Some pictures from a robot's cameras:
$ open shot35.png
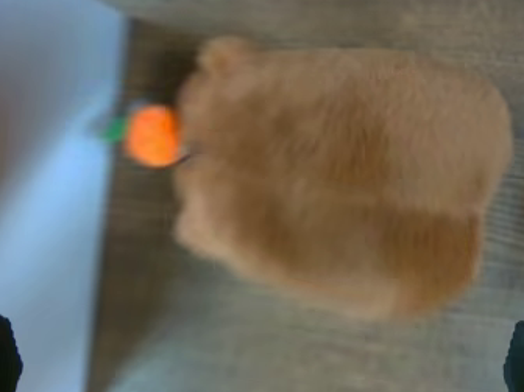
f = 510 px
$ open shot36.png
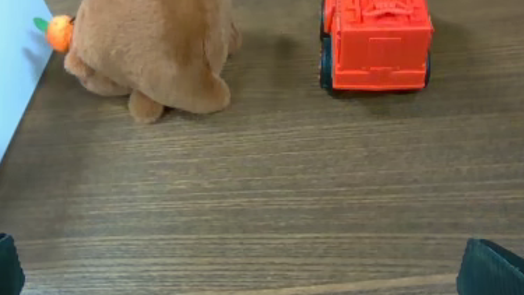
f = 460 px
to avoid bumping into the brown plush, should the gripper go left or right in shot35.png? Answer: Left
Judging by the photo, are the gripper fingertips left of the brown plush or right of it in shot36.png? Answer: Right
